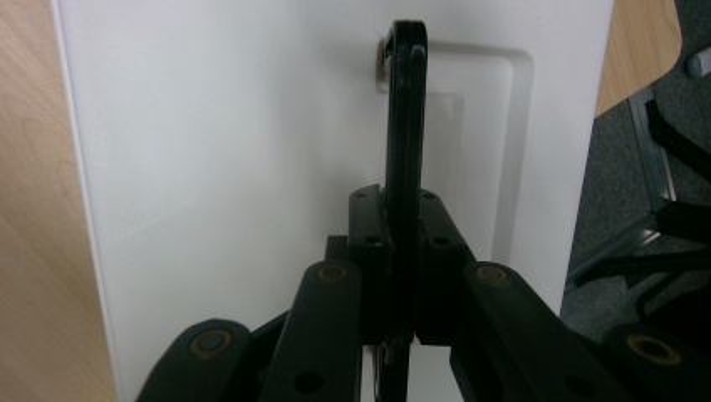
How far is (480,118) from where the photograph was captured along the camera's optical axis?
19.3cm

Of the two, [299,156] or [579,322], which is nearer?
[299,156]

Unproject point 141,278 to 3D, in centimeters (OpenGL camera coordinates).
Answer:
(-10.9, -4.0, -18.6)

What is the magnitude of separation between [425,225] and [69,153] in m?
0.24

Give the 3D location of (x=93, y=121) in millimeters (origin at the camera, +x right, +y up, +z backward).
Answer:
(-121, 37, -167)

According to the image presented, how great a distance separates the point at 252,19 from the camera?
16.6cm

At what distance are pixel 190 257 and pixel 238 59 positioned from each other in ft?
0.33

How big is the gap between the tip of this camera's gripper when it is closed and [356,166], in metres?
0.08

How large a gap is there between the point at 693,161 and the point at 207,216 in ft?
4.29

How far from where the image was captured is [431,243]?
8.0 centimetres

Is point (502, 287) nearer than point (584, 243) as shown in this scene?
Yes

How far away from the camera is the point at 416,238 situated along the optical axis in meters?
0.09

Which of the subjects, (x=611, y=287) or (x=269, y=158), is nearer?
(x=269, y=158)

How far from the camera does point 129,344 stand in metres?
0.19

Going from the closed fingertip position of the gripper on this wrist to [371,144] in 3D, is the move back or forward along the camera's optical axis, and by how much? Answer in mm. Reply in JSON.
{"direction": "forward", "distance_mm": 72}

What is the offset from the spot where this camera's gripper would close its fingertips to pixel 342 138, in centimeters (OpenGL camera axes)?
(-1.5, 4.0, -7.0)

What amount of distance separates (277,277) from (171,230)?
0.192 feet

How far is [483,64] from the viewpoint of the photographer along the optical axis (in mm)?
185

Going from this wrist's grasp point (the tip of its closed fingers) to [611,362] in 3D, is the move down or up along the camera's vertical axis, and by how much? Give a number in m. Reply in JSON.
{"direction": "down", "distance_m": 0.018}

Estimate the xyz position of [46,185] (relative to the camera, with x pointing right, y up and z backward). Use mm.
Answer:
(-192, 10, -225)

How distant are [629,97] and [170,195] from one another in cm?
127.0

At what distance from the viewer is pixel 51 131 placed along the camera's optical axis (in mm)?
220

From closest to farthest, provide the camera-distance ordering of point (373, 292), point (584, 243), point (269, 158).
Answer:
1. point (373, 292)
2. point (269, 158)
3. point (584, 243)

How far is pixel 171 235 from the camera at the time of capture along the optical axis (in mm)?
183

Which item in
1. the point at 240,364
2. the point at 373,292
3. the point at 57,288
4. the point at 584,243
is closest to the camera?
the point at 240,364

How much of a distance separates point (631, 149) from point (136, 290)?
1321 millimetres

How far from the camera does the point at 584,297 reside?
1153 mm
